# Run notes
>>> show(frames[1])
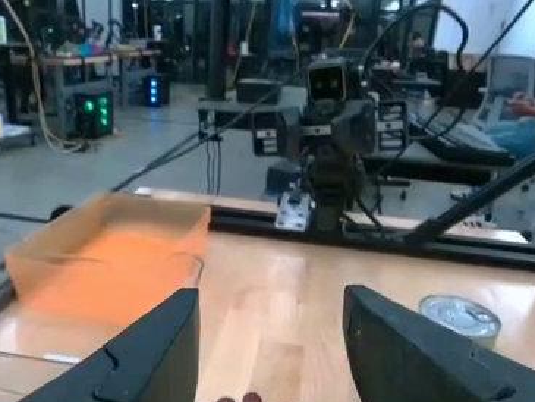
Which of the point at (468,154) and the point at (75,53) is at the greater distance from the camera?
the point at (75,53)
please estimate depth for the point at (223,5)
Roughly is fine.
about 4 feet
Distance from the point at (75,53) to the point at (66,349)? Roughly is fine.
about 15 feet
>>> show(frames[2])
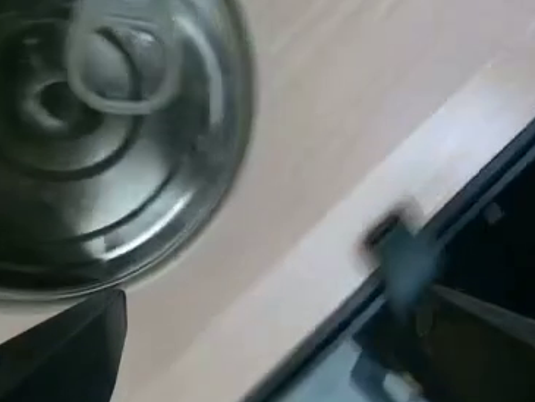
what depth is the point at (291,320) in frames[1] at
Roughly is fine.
about 2 feet
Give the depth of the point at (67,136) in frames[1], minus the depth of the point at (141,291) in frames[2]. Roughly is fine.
14 feet
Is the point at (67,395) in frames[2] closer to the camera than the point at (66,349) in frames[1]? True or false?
true
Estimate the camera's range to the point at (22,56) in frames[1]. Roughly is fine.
about 13 feet
